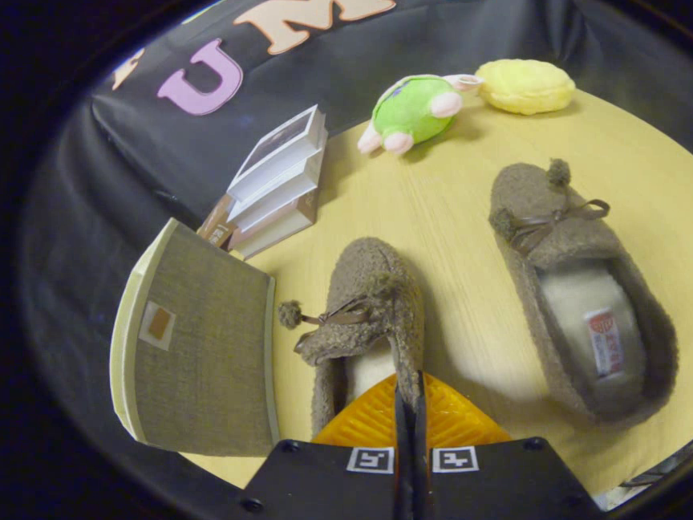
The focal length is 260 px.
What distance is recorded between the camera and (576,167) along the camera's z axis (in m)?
0.19

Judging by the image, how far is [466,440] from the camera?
0.07m

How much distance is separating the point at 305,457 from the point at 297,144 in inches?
15.47

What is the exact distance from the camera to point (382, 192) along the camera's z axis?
34.3 centimetres

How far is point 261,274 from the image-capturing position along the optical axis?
35.0cm

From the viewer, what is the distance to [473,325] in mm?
184

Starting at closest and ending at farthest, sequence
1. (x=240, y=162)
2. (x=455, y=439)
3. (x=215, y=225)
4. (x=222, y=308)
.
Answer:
(x=455, y=439) → (x=222, y=308) → (x=215, y=225) → (x=240, y=162)

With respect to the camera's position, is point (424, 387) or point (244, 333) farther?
point (244, 333)

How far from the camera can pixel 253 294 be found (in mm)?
319

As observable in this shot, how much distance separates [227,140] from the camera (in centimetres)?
74.6

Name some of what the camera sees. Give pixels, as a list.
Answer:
- tabletop [657,218]

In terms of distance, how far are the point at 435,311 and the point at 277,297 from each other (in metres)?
0.22

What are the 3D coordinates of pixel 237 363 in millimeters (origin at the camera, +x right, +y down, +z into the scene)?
(-124, 120, 247)

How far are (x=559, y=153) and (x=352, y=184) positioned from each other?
0.30 meters

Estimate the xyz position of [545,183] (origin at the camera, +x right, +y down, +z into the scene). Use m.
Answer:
(0.126, -0.063, 0.131)

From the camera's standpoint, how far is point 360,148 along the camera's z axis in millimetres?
408

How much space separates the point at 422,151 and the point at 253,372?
40.6 cm
